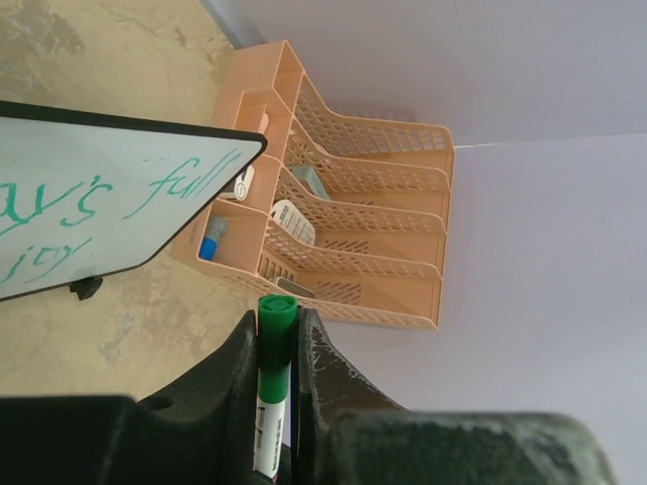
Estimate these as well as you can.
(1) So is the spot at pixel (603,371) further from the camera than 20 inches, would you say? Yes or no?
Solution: Yes
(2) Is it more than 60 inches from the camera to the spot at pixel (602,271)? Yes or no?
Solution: No
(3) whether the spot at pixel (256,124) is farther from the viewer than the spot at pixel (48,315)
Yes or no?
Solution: Yes
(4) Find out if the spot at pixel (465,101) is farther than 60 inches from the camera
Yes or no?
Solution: No
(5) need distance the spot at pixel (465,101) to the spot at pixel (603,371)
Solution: About 17.8 inches
